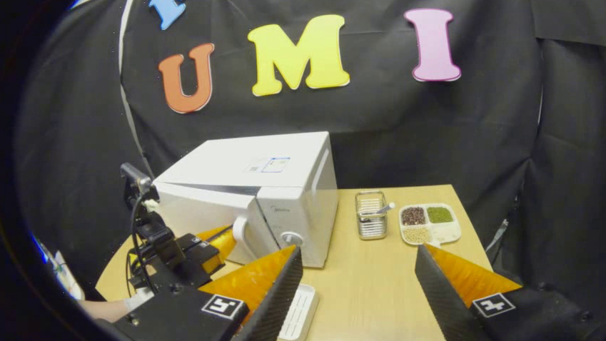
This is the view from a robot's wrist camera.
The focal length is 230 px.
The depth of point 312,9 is 594mm.
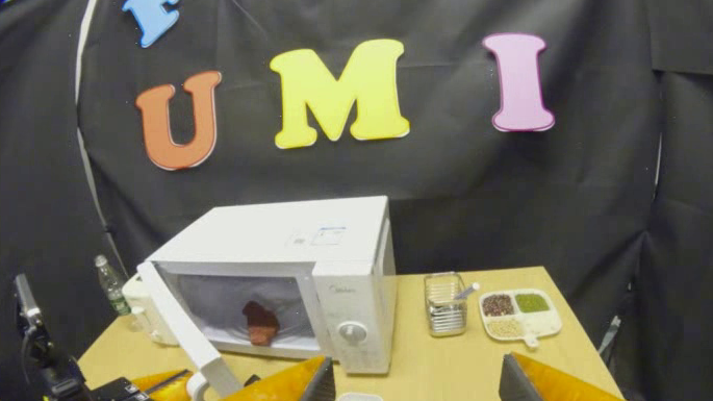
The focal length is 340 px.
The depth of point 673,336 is 557mm.
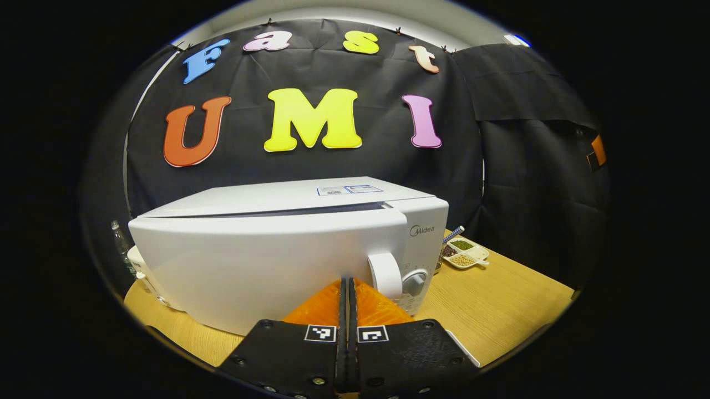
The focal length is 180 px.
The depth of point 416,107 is 637mm.
